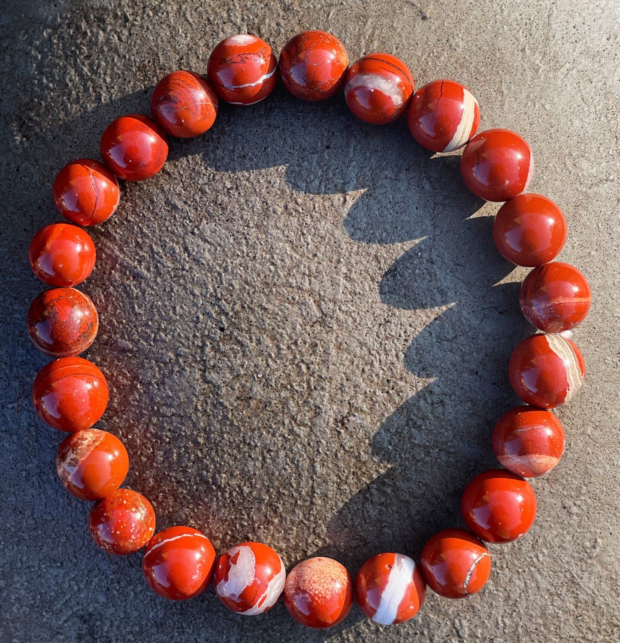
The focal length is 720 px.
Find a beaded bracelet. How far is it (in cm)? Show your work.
Position in the image: (527, 364)
Edge pixels: (284, 49), (329, 625)
Size in the image = sqrt((329 - 284)^2 + (625 - 49)^2) = 578 px
True size: about 6.6 cm
Distance = focal length * true size / size in the image = 720 * 6.6 / 578 = 8.2 cm
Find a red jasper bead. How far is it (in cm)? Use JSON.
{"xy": [498, 506], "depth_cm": 8.0}
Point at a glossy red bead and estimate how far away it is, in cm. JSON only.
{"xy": [546, 370], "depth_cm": 8.0}
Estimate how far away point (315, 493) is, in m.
0.085
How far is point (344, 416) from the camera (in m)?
0.086
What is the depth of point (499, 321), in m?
0.087
